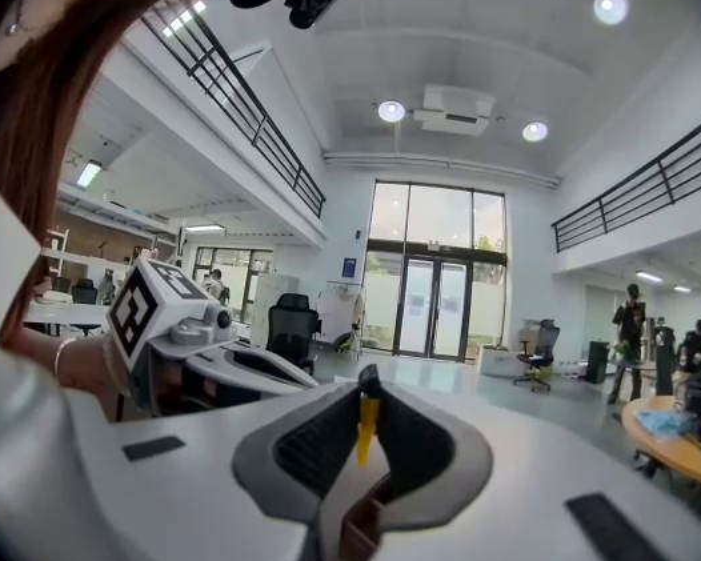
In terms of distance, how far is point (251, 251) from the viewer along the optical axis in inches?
212.32

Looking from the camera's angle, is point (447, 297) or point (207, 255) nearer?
point (447, 297)

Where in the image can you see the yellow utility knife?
(367, 428)

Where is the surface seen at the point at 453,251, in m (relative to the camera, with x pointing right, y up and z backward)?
(2.350, 0.676, -4.206)

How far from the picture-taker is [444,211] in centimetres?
436.9

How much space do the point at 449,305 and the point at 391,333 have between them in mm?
1455

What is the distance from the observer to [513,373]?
9.472ft

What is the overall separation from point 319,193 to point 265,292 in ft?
8.399

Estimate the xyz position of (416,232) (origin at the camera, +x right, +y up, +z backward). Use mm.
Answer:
(1525, 1125, -4446)

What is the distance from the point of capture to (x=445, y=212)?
4360 mm

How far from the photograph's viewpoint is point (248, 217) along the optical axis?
3.851 m

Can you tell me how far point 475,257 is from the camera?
13.363ft

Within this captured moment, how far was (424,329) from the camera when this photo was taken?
4185 millimetres

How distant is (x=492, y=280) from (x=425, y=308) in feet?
5.602

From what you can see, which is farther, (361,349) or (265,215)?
(361,349)

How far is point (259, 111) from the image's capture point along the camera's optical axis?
225.3 cm

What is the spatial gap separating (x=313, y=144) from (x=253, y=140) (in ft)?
7.039

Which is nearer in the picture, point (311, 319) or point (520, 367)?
point (311, 319)
